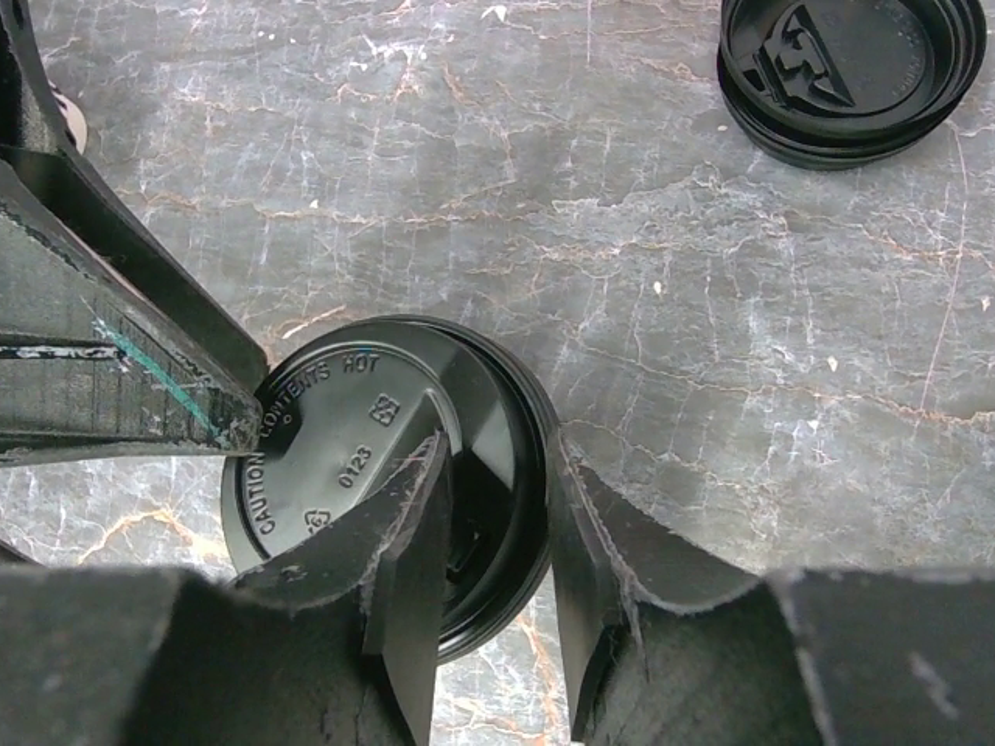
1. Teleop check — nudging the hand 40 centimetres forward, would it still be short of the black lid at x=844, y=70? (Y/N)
N
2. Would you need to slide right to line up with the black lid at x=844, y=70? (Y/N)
Y
